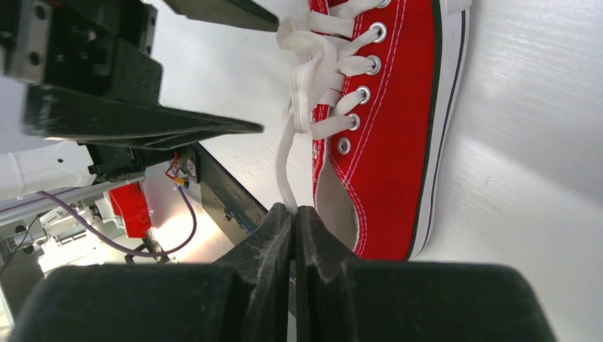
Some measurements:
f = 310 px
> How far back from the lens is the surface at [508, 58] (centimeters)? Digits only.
15.4
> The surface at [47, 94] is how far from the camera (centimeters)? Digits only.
12.3
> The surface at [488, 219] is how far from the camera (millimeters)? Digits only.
188
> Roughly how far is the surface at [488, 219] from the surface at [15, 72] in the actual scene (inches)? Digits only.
10.0
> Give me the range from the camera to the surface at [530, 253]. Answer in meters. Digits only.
0.175
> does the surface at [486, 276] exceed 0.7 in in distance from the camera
yes
